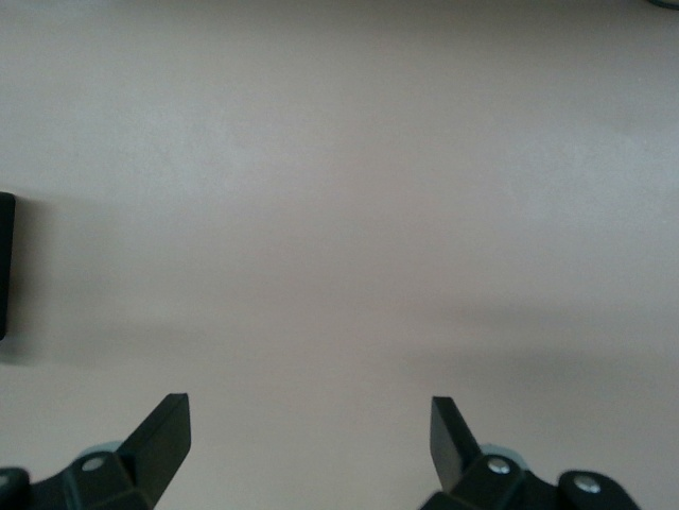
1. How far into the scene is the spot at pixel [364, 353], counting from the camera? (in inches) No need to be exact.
23 in
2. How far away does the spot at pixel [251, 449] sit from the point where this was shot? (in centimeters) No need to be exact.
61 cm
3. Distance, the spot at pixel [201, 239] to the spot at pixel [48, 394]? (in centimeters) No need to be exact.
34 cm
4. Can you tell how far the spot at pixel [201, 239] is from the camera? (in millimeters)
582 mm
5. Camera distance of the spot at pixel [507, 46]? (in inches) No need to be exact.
21 in
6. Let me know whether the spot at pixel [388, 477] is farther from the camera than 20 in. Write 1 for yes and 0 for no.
1
